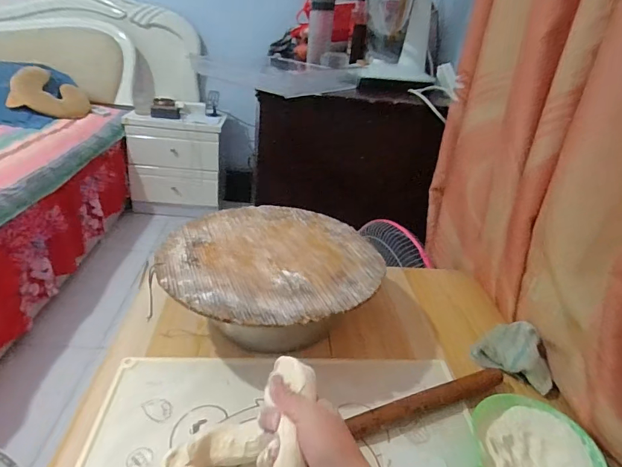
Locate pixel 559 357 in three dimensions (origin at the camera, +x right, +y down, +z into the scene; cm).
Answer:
(38.7, 19.3, 65.7)

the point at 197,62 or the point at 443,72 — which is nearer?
the point at 443,72

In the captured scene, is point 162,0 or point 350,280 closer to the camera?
point 350,280

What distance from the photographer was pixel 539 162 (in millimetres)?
677

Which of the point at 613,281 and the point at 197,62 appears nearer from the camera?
the point at 613,281

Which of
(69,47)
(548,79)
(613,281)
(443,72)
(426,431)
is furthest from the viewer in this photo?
(69,47)

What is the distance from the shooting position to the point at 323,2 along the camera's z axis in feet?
4.181

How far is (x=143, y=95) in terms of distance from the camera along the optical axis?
6.785 feet

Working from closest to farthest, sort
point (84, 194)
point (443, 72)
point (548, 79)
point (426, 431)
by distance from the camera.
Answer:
1. point (426, 431)
2. point (548, 79)
3. point (443, 72)
4. point (84, 194)

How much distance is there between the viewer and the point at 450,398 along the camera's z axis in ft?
1.961

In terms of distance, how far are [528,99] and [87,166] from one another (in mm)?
1602

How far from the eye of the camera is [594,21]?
1.863 ft

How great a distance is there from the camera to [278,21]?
81.39 inches

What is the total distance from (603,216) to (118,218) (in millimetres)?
2019

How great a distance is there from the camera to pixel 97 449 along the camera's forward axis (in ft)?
1.659

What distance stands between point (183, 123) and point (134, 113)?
23.4 cm

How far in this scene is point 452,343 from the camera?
0.741 metres

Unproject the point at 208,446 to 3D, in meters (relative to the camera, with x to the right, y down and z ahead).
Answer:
(-0.121, 0.250, 0.495)

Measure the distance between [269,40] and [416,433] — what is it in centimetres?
199.5

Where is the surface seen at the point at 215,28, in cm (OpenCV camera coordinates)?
(-48.7, -104.6, 214.8)

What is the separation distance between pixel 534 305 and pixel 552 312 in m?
0.052

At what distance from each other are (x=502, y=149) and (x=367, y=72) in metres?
0.612

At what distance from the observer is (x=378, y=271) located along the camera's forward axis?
0.682 meters
